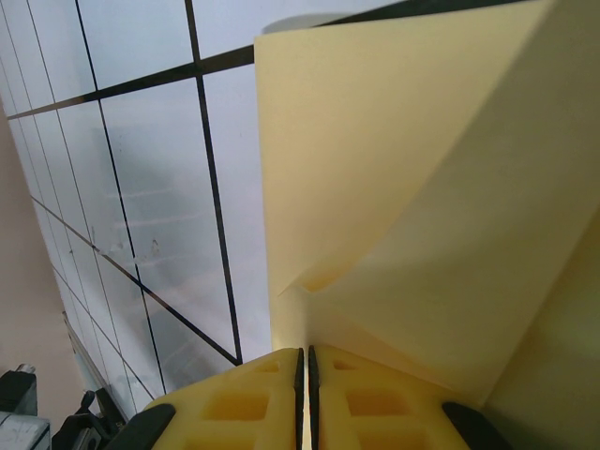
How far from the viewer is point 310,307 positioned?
91 mm

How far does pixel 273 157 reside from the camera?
87 mm

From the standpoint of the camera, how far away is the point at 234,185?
10.5 centimetres

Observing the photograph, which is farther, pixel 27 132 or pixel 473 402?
pixel 27 132

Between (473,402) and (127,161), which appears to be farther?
(127,161)

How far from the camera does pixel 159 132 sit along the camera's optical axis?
0.435ft

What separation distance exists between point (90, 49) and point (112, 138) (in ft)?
0.129

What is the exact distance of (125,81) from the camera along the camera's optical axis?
14.4cm

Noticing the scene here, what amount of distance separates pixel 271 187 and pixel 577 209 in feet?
0.204

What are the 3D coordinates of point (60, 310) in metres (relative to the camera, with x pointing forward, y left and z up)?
(0.587, 0.383, -0.131)

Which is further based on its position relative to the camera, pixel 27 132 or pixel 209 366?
pixel 27 132

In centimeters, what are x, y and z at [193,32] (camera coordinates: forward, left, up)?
(10.0, 2.9, 5.3)

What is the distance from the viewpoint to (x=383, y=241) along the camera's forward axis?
70 mm

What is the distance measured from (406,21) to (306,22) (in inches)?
0.89

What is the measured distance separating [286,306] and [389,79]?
0.063 m

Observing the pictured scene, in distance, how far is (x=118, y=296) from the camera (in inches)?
10.07

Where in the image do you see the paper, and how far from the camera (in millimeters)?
(403, 187), 64 millimeters

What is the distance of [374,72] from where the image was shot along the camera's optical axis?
6.2 centimetres
